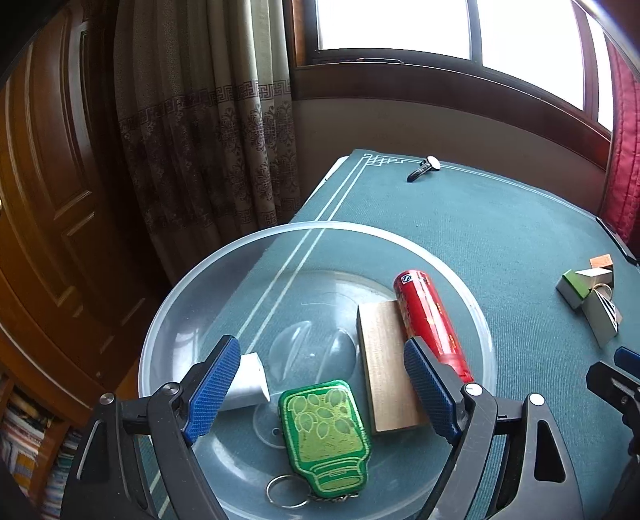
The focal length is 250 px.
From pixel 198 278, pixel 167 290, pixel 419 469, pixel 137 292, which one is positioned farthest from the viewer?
pixel 167 290

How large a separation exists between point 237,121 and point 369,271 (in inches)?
24.32

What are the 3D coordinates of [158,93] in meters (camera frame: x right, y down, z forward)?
(-0.478, -0.525, 0.462)

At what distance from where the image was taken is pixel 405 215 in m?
0.285

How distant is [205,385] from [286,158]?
746 millimetres

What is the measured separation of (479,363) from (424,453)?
0.200ft

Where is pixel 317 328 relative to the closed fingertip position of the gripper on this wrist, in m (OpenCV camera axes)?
(-0.002, 0.007, 0.044)

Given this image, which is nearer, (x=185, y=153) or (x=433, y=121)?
(x=433, y=121)

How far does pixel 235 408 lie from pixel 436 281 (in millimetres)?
160

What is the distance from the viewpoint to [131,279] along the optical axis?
819 millimetres

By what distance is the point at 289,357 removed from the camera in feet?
0.518

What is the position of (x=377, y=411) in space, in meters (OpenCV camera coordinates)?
(0.031, 0.075, 0.114)

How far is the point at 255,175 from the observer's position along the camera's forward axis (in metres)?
0.658

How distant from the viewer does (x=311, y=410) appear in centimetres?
11.0

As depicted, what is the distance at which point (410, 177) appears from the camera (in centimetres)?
36.0

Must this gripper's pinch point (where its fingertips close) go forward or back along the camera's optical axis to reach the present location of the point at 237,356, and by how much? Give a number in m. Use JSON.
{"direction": "back", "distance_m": 0.021}

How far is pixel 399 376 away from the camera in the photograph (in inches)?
5.01

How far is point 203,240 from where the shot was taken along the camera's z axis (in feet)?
2.667

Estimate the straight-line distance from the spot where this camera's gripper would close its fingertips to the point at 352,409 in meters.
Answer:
0.044

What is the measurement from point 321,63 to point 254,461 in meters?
0.885

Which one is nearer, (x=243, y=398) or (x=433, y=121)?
(x=243, y=398)

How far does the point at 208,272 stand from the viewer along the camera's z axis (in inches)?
7.33

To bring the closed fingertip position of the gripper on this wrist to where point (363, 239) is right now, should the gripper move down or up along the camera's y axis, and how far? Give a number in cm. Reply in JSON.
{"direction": "up", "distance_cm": 6.1}

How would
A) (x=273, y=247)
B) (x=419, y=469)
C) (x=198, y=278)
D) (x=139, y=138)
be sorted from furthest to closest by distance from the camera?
(x=139, y=138) > (x=273, y=247) > (x=198, y=278) > (x=419, y=469)

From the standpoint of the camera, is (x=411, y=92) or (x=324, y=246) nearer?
(x=324, y=246)

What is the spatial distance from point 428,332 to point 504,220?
0.266m

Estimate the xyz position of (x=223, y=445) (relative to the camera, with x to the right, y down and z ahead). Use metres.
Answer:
(-0.058, 0.105, 0.112)
